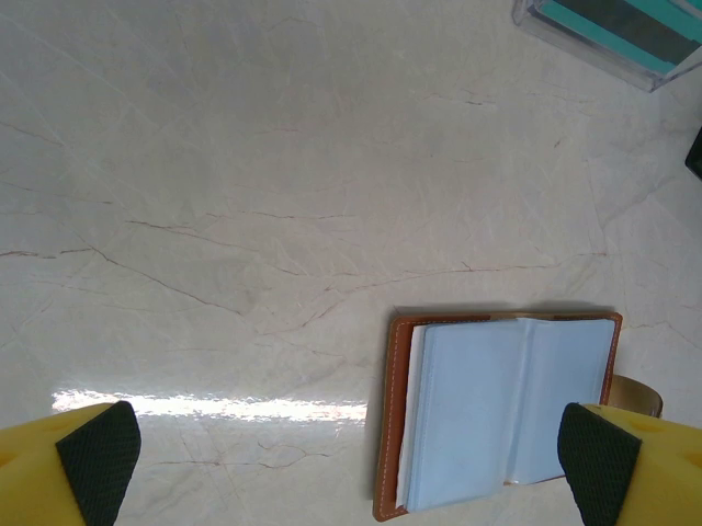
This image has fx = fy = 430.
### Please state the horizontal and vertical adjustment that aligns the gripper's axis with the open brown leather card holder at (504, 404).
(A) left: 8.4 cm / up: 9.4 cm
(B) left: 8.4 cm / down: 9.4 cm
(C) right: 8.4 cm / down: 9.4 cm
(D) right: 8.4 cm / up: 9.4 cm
(C) right: 8.4 cm / down: 9.4 cm

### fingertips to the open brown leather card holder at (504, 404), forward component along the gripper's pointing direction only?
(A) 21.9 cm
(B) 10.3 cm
(B) 10.3 cm

